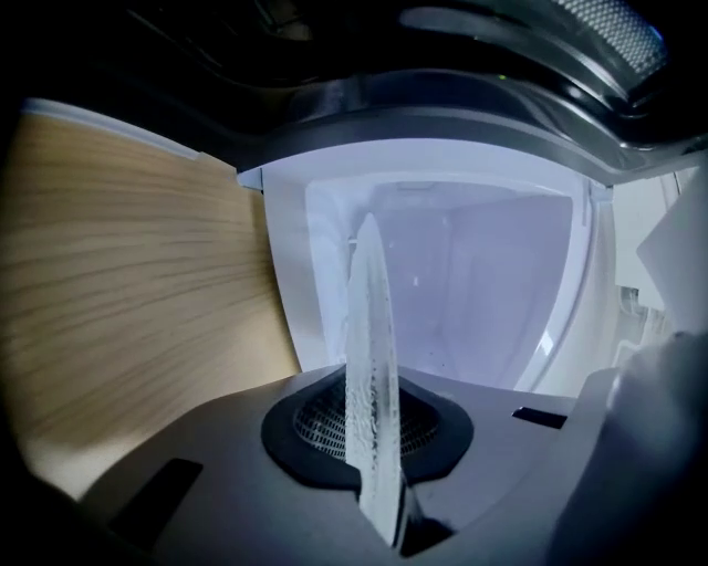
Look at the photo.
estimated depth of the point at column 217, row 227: 72 mm
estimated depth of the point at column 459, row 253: 279 mm
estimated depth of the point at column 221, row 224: 75 mm
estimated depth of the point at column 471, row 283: 253 mm
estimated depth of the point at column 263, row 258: 112 mm
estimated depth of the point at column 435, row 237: 303 mm
